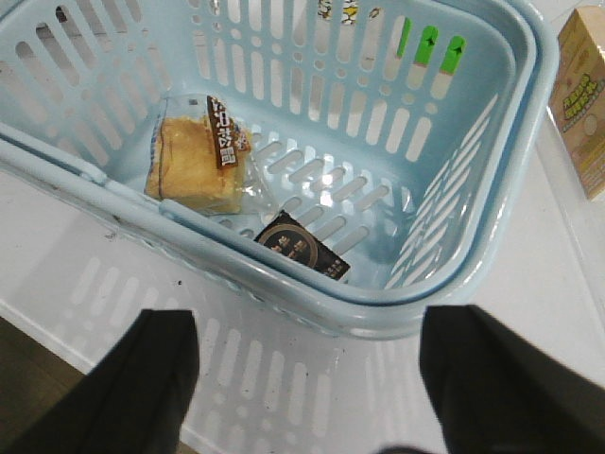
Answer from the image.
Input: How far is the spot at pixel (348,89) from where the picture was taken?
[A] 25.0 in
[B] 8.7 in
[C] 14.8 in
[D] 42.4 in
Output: [C]
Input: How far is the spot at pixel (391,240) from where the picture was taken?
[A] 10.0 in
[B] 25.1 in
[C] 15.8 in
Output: [C]
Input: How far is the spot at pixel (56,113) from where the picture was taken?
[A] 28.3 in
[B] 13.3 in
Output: [B]
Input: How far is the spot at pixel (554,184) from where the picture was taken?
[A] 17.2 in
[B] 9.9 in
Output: [A]
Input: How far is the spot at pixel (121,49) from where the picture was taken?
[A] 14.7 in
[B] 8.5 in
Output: [A]
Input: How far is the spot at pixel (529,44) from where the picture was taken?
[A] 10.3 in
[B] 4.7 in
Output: [A]
